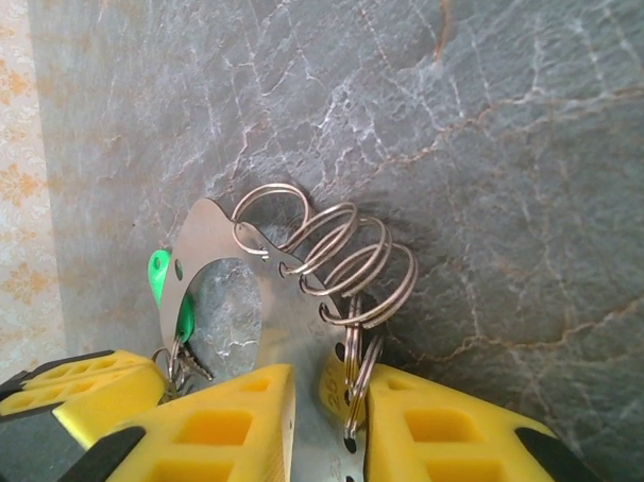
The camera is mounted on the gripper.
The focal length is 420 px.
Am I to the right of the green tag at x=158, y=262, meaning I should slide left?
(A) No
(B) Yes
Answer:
(B) Yes
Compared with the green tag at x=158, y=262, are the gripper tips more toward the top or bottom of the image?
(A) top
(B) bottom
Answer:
(B) bottom
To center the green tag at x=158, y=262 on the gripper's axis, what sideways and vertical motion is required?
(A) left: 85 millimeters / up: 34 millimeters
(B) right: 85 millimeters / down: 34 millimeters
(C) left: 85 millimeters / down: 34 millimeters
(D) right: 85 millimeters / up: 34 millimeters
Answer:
(C) left: 85 millimeters / down: 34 millimeters
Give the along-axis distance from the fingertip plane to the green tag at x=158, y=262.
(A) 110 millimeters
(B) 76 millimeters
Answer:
(A) 110 millimeters
